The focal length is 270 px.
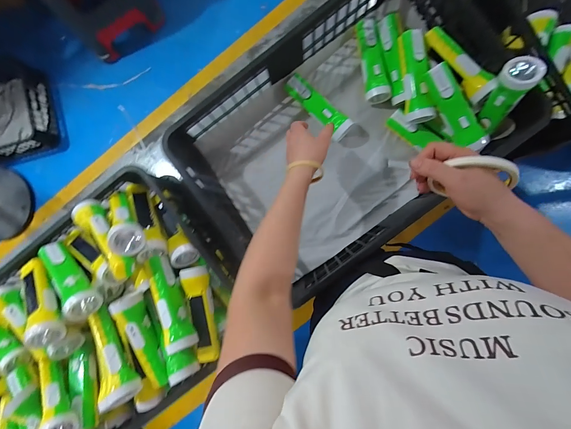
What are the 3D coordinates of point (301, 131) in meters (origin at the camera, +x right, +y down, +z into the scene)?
(0.028, -0.144, 0.475)

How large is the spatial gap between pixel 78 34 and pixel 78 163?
0.650 metres

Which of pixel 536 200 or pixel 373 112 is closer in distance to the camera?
pixel 373 112

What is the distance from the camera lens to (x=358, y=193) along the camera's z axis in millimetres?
611

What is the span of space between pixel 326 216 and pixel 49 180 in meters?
1.609

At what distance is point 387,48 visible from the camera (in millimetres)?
571

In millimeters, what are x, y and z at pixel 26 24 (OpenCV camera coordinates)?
(-1360, -997, 1444)

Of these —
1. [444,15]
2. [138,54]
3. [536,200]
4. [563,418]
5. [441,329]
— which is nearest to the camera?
[563,418]

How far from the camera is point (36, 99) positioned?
54.01 inches

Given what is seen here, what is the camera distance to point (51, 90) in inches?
59.18

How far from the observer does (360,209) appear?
0.605m

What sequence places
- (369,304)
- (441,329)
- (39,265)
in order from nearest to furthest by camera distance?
(441,329) → (369,304) → (39,265)

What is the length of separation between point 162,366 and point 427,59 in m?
0.767

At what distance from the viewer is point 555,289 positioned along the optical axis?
0.942ft

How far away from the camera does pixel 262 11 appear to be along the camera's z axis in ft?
4.585

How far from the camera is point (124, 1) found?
123.6 cm

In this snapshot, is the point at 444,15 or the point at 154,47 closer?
the point at 444,15

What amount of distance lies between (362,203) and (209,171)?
35.3cm

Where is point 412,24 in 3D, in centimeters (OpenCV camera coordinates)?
(27.0, -40.3, 58.3)

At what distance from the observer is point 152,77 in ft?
4.775

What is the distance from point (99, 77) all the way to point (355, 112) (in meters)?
1.496

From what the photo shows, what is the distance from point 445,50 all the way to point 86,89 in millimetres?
1618
